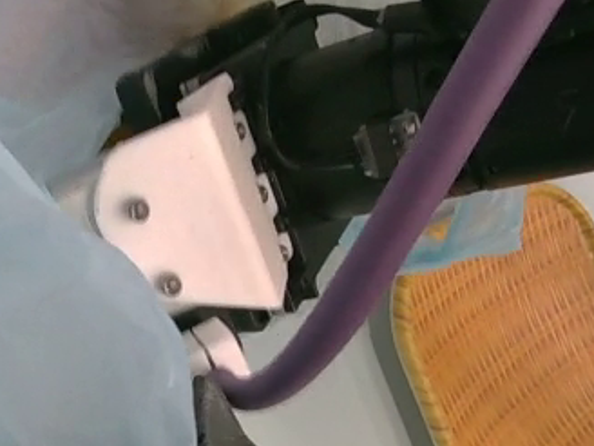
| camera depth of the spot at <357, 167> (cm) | 22 |
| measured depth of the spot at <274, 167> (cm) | 21 |
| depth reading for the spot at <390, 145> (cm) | 21 |
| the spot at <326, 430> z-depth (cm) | 38 |
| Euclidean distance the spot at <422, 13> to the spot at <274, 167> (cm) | 6 |
